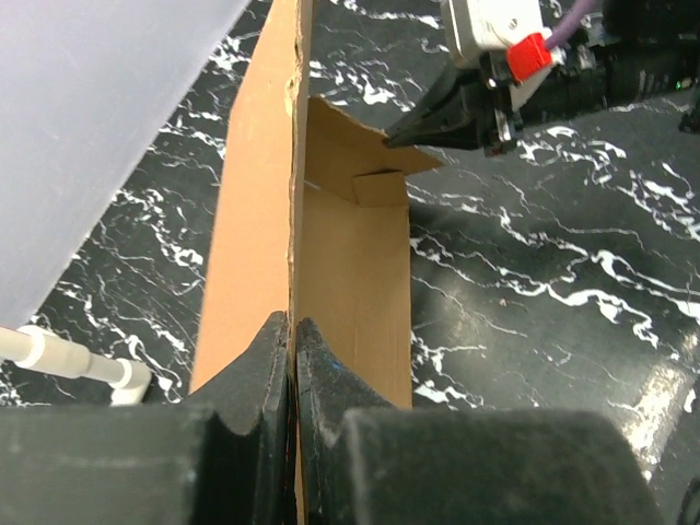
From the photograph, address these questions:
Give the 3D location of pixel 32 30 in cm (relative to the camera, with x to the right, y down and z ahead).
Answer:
(-36.0, -26.4, 49.8)

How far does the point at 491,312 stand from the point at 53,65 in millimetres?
574

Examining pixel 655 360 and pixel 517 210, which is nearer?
pixel 655 360

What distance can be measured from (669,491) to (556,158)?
321mm

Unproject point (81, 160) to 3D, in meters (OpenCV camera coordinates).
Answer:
(-0.366, -0.140, 0.609)

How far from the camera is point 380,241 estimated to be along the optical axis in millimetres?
518

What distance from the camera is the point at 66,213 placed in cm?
61.9

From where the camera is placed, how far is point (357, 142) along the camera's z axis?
17.09 inches

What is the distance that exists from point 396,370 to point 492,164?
25.0 cm

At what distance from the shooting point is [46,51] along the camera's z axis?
0.519 meters

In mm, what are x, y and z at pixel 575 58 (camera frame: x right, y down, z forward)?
(144, -131, 318)

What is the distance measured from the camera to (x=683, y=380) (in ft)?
1.403

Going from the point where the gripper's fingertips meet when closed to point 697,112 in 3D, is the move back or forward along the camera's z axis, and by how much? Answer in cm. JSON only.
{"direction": "forward", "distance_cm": 15.9}

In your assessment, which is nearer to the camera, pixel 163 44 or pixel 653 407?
pixel 653 407

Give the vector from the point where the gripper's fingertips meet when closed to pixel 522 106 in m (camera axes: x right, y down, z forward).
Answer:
(0.133, -0.124, 0.183)

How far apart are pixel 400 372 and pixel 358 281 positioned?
10.0cm

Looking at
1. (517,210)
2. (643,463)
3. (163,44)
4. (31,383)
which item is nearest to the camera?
(643,463)

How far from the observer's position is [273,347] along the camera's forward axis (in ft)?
0.361

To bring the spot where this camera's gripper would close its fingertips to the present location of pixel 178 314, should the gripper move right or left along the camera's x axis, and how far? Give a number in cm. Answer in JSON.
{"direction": "left", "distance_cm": 19.5}

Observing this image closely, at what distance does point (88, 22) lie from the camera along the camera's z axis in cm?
54.8

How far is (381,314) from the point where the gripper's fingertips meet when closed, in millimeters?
353

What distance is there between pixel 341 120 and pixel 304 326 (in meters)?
0.310

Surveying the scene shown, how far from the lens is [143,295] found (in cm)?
59.3

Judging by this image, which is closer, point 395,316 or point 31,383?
point 395,316

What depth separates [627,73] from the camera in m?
0.317

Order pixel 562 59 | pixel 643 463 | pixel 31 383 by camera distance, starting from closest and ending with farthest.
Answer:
pixel 562 59
pixel 643 463
pixel 31 383

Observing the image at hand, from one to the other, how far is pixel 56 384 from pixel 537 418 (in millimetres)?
690
